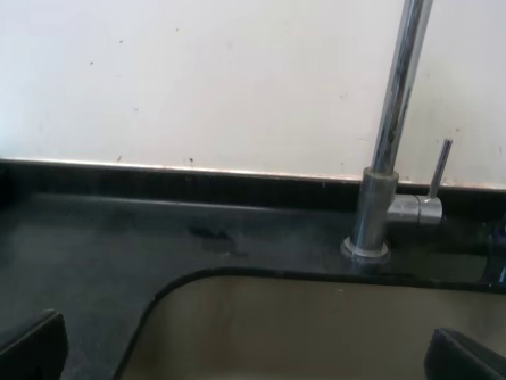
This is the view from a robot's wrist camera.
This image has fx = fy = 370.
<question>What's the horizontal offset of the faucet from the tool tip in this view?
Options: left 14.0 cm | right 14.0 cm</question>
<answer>right 14.0 cm</answer>
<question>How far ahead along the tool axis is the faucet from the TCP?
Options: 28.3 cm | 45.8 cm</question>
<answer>28.3 cm</answer>
